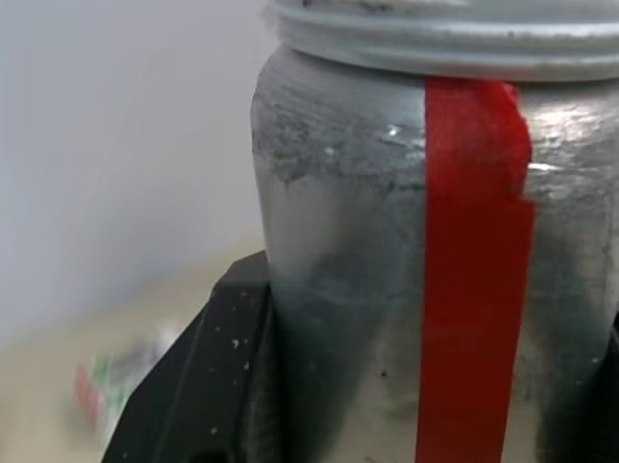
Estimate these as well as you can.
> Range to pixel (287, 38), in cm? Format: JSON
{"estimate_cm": 6.4}
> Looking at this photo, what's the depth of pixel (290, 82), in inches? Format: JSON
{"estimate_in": 2.5}
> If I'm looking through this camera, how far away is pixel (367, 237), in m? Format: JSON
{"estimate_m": 0.060}
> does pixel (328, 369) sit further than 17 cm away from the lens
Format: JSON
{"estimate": false}
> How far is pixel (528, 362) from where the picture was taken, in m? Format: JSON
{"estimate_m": 0.062}
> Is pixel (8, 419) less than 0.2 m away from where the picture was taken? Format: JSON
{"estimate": false}
